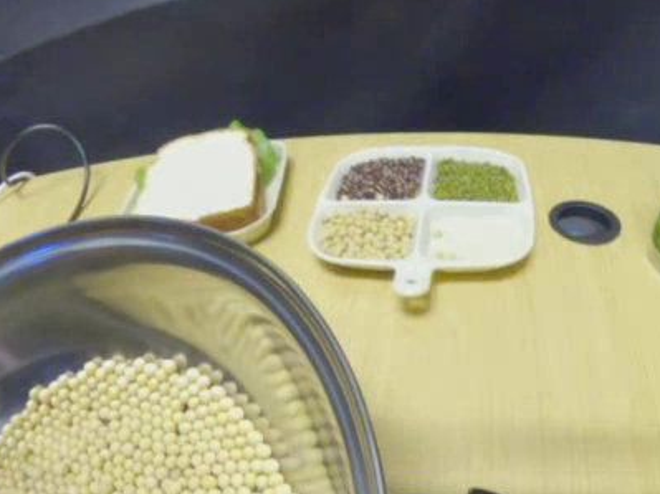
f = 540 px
Prompt: hey which is further back, the point at <331, 392> or the point at <361, 4>
Answer in a sentence.
Response: As for the point at <331, 392> and the point at <361, 4>, the farther away is the point at <361, 4>.

Prompt: Which is nearer in depth, the point at <182, 209> or the point at <116, 301>? Answer in a sentence.
Response: Of the point at <182, 209> and the point at <116, 301>, the shallower in depth is the point at <116, 301>.

Prompt: How far into the scene is the point at <420, 78>, counting from the camera? Answer in a sentence.
Response: In this image, the depth of the point at <420, 78> is roughly 23.4 inches.

Prompt: Taking depth into account, what's the distance between the point at <182, 209> and the point at <361, 4>? Answer in a sentence.
Response: A string stretched from the point at <182, 209> to the point at <361, 4> would measure 13.3 inches.

Prompt: I'd like the distance from the camera to the point at <156, 362>. Answer in a sentence.
Response: The distance from the camera to the point at <156, 362> is 8.9 inches.

Prompt: How far is the point at <154, 228> from me, looking through this camera? Answer in a sentence.
Response: The depth of the point at <154, 228> is 8.2 inches.

Prompt: What's the as-the-crow-flies distance from the point at <420, 78> to the point at <154, 228>? Answer in a sentence.
Response: The segment joining the point at <420, 78> and the point at <154, 228> has a length of 18.6 inches.

